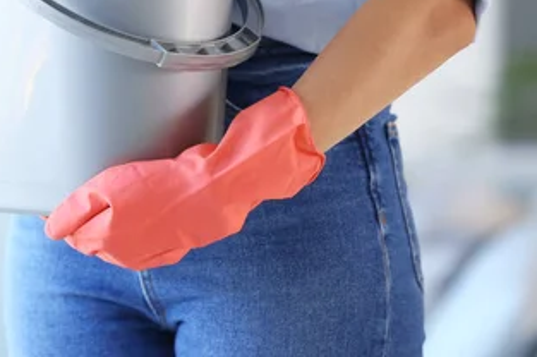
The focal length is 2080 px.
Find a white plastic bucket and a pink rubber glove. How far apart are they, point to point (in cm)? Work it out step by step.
White plastic bucket: pixel (60, 40), depth ≈ 161.1 cm
Pink rubber glove: pixel (193, 191), depth ≈ 157.7 cm
Gap in the image plane ≈ 15.1 cm
Depth gap = 161.1 − 157.7 = 3.4 cm
Straight-line distance = √(gap in the image plane² + depth gap²) = √(15.1² + 3.4²) = 15.5 cm
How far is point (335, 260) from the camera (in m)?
1.749
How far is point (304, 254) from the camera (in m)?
1.747
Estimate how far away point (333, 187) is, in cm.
176.5
